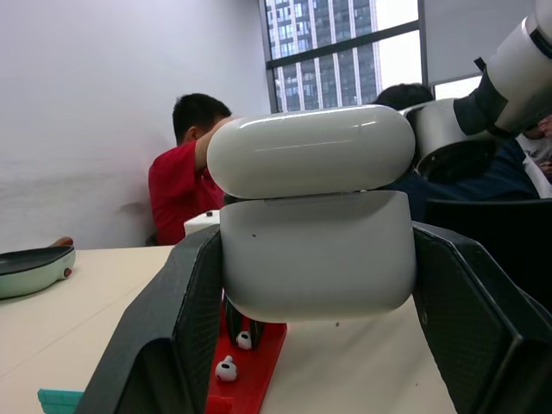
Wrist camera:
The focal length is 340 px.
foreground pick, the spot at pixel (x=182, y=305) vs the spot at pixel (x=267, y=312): The spot at pixel (x=182, y=305)
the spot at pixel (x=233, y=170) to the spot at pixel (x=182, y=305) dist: 3.4 cm
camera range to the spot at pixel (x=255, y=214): 8.8 cm
